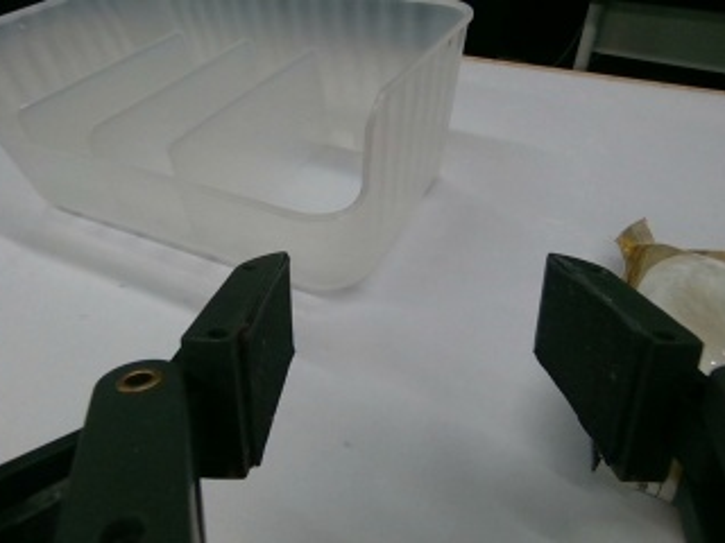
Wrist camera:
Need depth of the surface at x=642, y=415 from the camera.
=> Seen from the camera, the surface at x=642, y=415 lies at a depth of 73 mm.
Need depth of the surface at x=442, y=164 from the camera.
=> Seen from the camera, the surface at x=442, y=164 lies at a depth of 304 mm.
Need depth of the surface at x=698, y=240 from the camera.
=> Seen from the camera, the surface at x=698, y=240 lies at a depth of 240 mm.
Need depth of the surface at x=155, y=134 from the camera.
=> Seen from the camera, the surface at x=155, y=134 lies at a depth of 260 mm.
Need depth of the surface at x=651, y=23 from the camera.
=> Seen from the camera, the surface at x=651, y=23 lies at a depth of 1352 mm.
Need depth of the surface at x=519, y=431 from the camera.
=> Seen from the camera, the surface at x=519, y=431 lies at a depth of 175 mm.
